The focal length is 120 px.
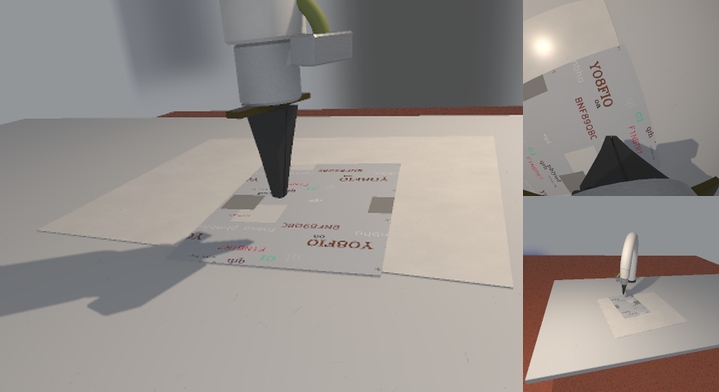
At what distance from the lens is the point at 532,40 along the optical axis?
0.458 feet

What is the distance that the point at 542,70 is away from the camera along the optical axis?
0.483ft

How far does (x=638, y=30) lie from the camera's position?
169mm

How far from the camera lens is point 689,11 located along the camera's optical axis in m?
0.18

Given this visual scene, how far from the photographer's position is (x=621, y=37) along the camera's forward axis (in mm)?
165

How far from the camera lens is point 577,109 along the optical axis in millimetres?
160

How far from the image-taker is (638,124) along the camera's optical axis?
0.579 feet

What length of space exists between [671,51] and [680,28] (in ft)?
0.18

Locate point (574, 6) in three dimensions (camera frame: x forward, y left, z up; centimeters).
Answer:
(14.7, 6.8, 14.4)

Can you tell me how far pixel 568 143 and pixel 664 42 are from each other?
0.705 ft

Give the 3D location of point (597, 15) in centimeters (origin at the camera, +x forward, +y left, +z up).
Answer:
(15.5, 3.1, 12.5)

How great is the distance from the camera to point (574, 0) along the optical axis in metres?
0.15

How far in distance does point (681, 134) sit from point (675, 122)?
29mm

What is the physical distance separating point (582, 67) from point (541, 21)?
0.355ft

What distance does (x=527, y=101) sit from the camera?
0.14m

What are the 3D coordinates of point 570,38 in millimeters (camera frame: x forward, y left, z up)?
(151, 70, 85)
